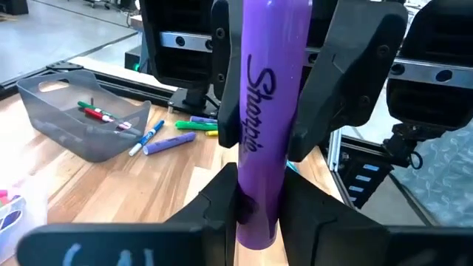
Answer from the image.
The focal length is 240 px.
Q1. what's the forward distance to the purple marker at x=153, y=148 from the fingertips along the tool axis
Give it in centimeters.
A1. Depth-wise, along the approach, the purple marker at x=153, y=148 lies in front of the fingers by 32.9 cm.

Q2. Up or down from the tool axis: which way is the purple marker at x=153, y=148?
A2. To aim directly at the purple marker at x=153, y=148, the end effector must shift, in its own frame, down.

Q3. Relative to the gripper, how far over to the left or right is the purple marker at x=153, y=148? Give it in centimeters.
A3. The lateral shift required before the jaws line up with the purple marker at x=153, y=148 is 17.5 cm to the left.

